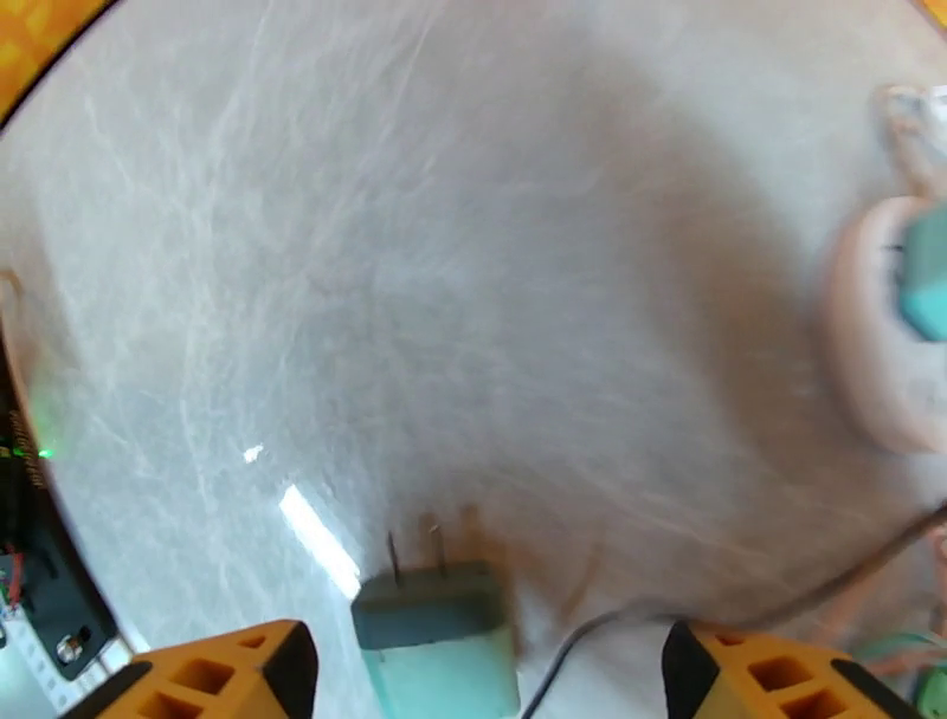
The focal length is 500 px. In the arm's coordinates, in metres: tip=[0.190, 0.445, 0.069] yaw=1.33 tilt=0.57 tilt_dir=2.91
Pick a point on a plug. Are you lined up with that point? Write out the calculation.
Plug: at (435, 640)
Where the gripper would land: (498, 567)
Offset right in the image ≈ -0.018 m
Offset up in the image ≈ -0.019 m
Image right, in the arm's axes = (cos(yaw), sin(yaw)) = (cos(1.33), sin(1.33)) = (0.238, 0.971)
Image up, in the arm's axes = (-sin(yaw), cos(yaw)) = (-0.971, 0.238)
Move = offset right · image right + offset up · image up = -0.018 · (0.238, 0.971) + (-0.019) · (-0.971, 0.238) = (0.014, -0.022) m
Target = tip + move = (0.190, 0.445) + (0.014, -0.022) = (0.204, 0.423) m
Length of the move = √(0.014² + (-0.022)²) = 0.026 m
Lined up (within 0.02 m)? 0.026 ≥ 0.02, so no
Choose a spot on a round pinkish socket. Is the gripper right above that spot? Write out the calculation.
Round pinkish socket: at (877, 343)
Where the gripper would land: (498, 567)
Offset right in the image ≈ 0.123 m
Offset up in the image ≈ 0.065 m
Image right, in the arm's axes = (cos(yaw), sin(yaw)) = (cos(1.33), sin(1.33)) = (0.238, 0.971)
Image up, in the arm's axes = (-sin(yaw), cos(yaw)) = (-0.971, 0.238)
Move = offset right · image right + offset up · image up = 0.123 · (0.238, 0.971) + 0.065 · (-0.971, 0.238) = (-0.034, 0.135) m
Target = tip + move = (0.190, 0.445) + (-0.034, 0.135) = (0.156, 0.580) m
Length of the move = √((-0.034)² + 0.135²) = 0.139 m
Lined up (within 0.02 m)? 0.139 ≥ 0.02, so no
